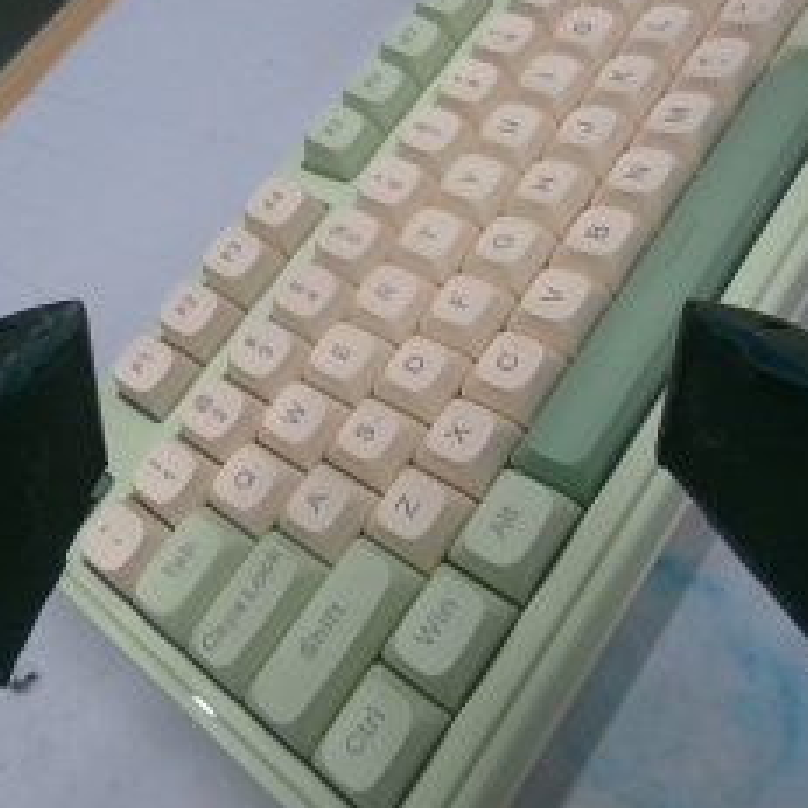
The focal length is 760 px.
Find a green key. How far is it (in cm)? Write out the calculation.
Pixel: (526, 515)
Endpoints: (484, 583), (543, 488)
Apparent size = √((543 − 484)² + (583 − 488)²) = 112 px
Physical size ≈ 2.2 cm
Depth = focal length × physical size ÷ apparent size = 760 × 2.2 ÷ 112 = 14.9 cm
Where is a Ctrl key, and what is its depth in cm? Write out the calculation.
Pixel: (386, 729)
Endpoints: (341, 715), (418, 770)
Apparent size = √((418 − 341)² + (770 − 715)²) = 95 px
Physical size ≈ 1.7 cm
Depth = focal length × physical size ÷ apparent size = 760 × 1.7 ÷ 95 = 13.6 cm
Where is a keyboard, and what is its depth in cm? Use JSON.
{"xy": [592, 155], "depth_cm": 18.4}
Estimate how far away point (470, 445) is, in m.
0.16
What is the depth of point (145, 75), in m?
0.36
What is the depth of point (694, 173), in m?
0.18
